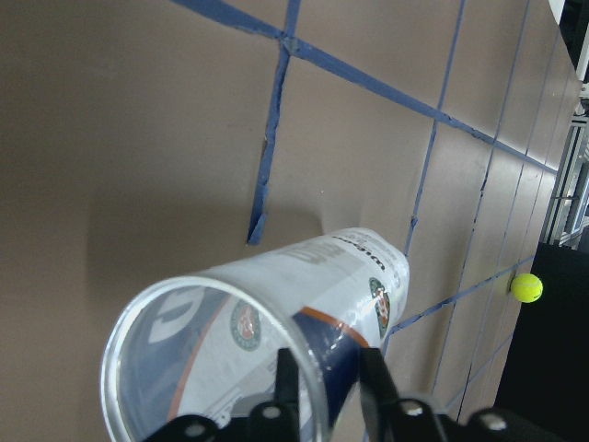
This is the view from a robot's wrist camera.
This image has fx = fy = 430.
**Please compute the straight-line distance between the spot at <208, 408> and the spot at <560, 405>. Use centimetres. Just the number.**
140.1

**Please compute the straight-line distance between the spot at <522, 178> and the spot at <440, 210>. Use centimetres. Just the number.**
41.5

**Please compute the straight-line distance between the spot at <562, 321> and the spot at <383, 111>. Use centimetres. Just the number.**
122.4

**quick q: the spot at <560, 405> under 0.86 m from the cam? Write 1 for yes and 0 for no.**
0

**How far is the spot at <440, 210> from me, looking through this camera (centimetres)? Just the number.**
50.8

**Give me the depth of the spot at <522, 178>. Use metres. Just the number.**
0.822

